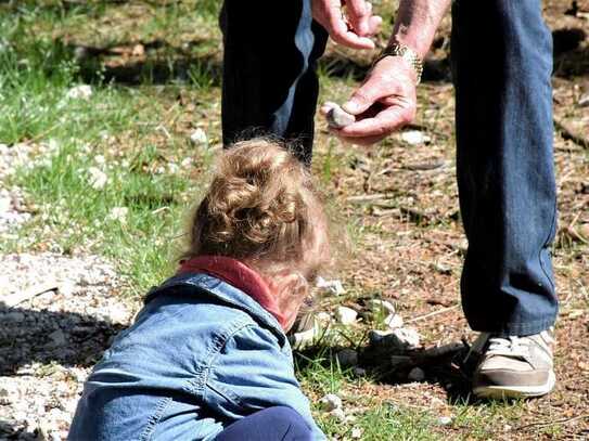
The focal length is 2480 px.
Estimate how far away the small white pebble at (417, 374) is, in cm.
691.4
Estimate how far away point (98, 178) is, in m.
8.975
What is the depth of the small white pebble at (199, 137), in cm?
1002.5
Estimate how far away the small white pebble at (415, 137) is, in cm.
1014.7
